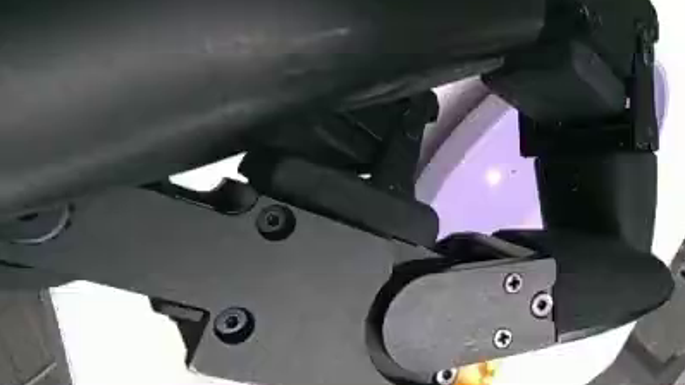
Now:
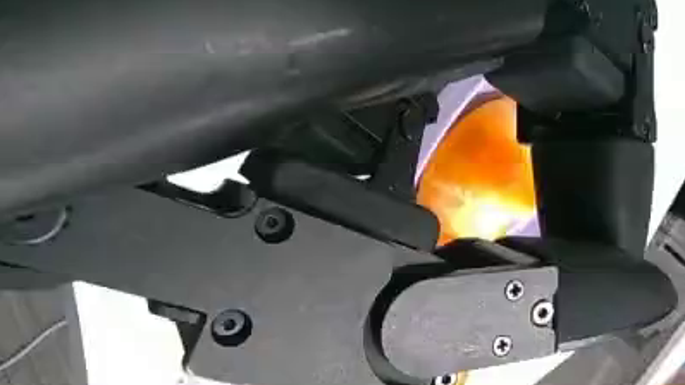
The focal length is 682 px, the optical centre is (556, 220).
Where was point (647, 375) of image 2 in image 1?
out of view
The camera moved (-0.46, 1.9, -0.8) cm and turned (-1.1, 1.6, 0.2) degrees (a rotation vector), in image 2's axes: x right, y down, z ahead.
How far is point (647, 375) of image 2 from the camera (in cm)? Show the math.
Match in image 1: out of view, so can't triangulate
Depth by eye ≈ 118.4 cm
